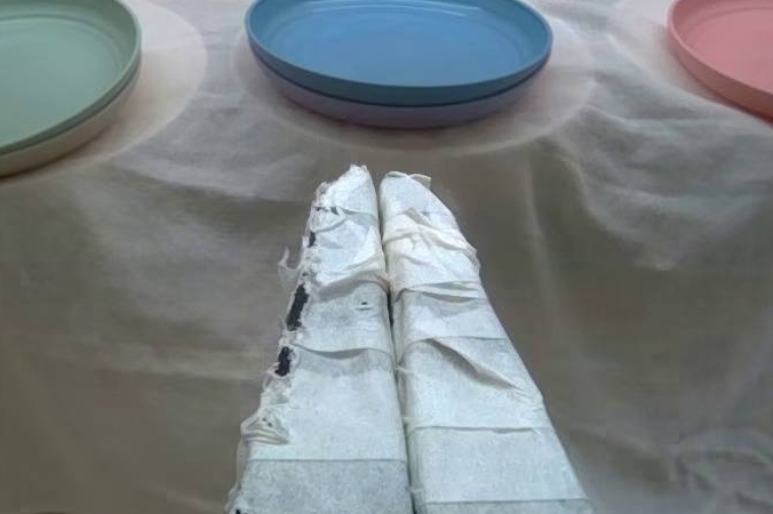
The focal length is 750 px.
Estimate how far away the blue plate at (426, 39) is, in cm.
47.9
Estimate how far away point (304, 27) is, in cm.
51.3
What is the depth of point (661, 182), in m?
0.439
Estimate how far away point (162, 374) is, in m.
0.427
